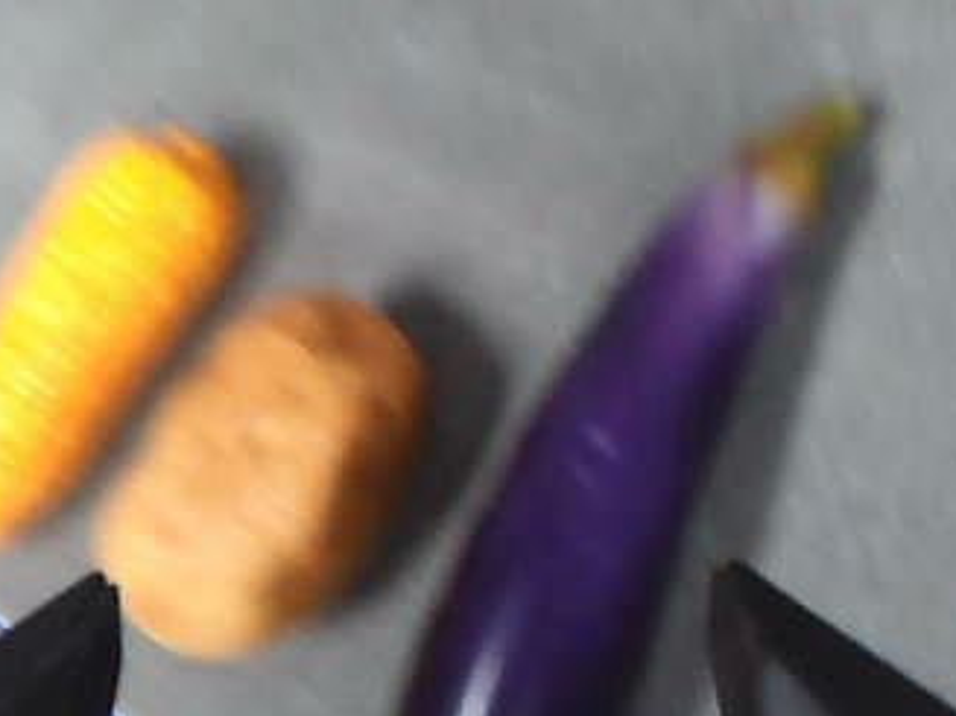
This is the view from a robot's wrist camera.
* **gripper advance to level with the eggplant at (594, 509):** 13.7 cm
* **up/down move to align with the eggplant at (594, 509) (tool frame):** 7.0 cm down
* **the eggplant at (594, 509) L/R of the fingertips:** Right
